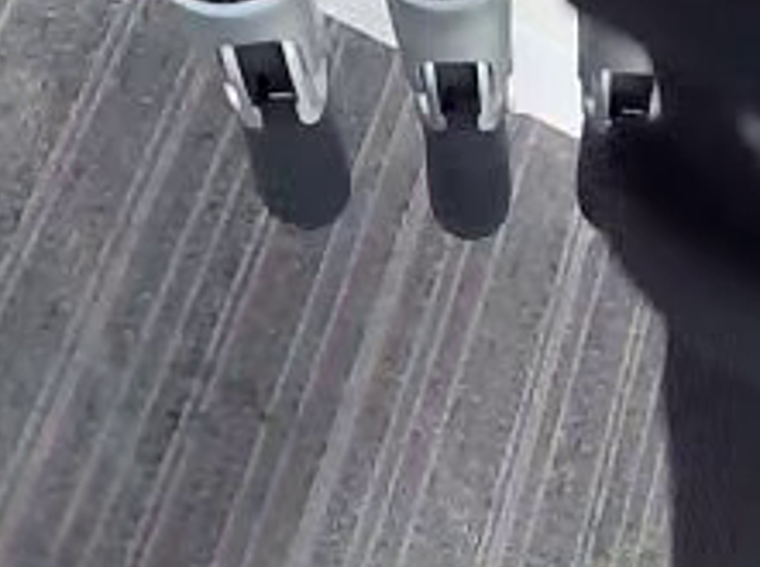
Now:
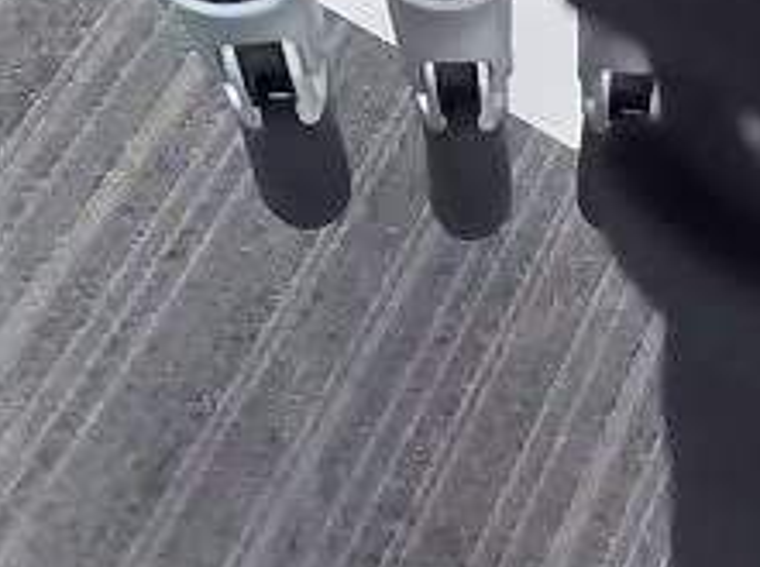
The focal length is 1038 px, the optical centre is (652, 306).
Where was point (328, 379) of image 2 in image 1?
[105, 251]
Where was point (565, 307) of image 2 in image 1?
hidden
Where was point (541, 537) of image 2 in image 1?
[337, 378]
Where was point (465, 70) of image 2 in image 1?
on the gripper
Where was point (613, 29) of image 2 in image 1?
on the gripper
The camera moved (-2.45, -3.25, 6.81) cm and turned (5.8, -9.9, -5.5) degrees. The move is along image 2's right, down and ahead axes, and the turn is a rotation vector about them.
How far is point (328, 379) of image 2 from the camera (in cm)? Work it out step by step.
Same point in image 1: (105, 251)
Lens distortion: small
With the camera's turn undone = (105, 251) rotated by (-5.8, 9.9, 5.5) degrees = (320, 316)
Parallax in y = 316 - 379 = -63 px
Pixels from centre = 316 - 306 = 10 px
Depth = (focal length * move down - pixels from centre * move ahead) / parallax = (1038 * (-3.25) - 10 * 6.81) / (-63) = (-3373.5 - 68.1) / (-63) = -3441.6 / (-63) = 54.6 cm
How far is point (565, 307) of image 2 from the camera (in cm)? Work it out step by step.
Same point in image 1: hidden, so can't triangulate
Depth by eye ~ 60.7 cm
